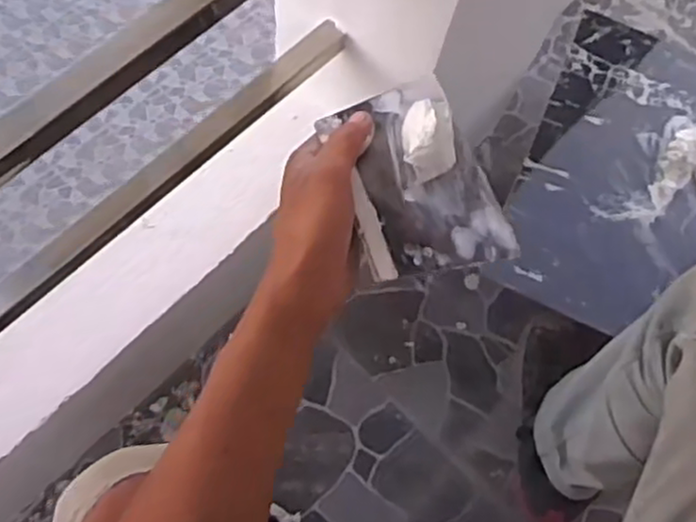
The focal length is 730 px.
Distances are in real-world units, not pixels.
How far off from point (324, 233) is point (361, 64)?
12.81 inches

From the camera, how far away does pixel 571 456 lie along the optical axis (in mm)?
849

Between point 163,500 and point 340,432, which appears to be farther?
point 340,432

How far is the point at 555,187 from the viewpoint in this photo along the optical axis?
35.41 inches

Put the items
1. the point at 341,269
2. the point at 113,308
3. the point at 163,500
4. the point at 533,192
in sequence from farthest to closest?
the point at 533,192
the point at 113,308
the point at 341,269
the point at 163,500

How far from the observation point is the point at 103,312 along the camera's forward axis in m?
0.777

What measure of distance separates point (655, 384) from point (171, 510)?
0.477 meters

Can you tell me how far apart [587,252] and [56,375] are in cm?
61.0

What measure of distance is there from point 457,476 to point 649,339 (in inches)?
14.95

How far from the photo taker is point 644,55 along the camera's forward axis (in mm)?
993

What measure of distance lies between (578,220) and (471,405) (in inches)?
11.56

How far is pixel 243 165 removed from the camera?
2.659 ft

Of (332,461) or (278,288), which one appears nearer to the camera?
(278,288)

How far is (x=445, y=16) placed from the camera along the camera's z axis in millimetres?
582

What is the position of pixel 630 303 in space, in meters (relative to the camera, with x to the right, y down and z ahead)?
(0.330, 0.050, 0.866)

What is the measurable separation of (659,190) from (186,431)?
0.709 meters

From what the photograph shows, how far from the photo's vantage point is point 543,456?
0.867 meters

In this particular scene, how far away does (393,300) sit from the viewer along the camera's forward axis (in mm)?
1020

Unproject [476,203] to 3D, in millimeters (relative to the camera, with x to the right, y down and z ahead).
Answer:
(85, -38, 488)

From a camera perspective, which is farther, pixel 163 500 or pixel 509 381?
pixel 509 381

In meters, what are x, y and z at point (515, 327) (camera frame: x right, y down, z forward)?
(0.234, 0.093, 1.029)

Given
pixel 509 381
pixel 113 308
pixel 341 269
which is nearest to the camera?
pixel 341 269

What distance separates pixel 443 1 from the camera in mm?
571
